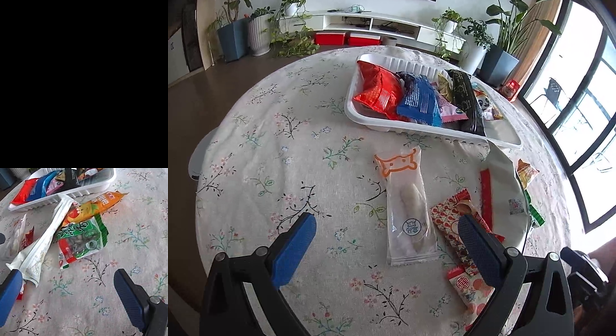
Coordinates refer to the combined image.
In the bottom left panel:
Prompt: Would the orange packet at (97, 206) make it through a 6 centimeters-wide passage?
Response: Yes.

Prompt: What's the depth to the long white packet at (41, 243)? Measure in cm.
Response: Approximately 19.0 centimeters.

